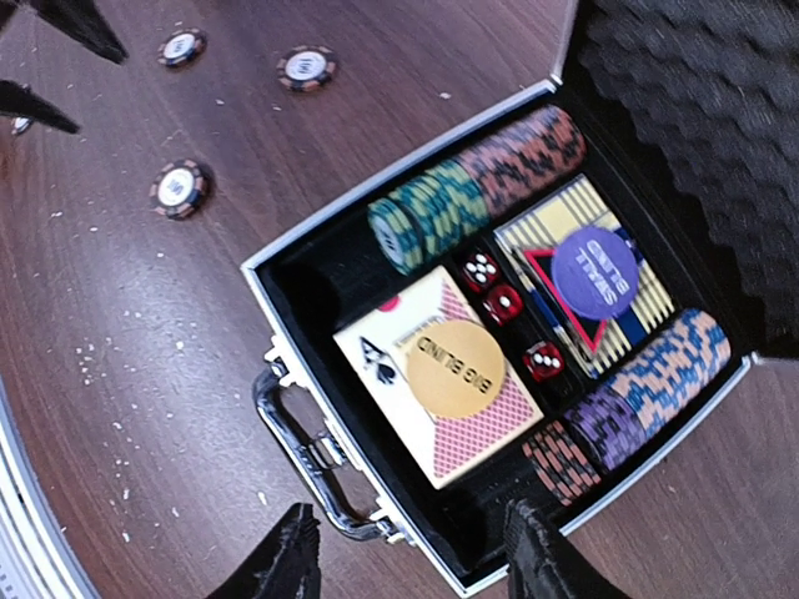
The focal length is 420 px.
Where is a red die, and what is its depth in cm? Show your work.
Position in the image: (503, 302)
Edge pixels: (491, 291), (515, 316)
Apparent span = sqrt((515 - 491)**2 + (316 - 291)**2) = 35 px
Real span ~ 1.8 cm
Depth = focal length * real span / apparent span = 420 * 1.8 / 35 = 21.6 cm
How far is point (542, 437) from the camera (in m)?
0.19
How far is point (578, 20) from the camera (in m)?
0.16
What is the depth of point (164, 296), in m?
0.24
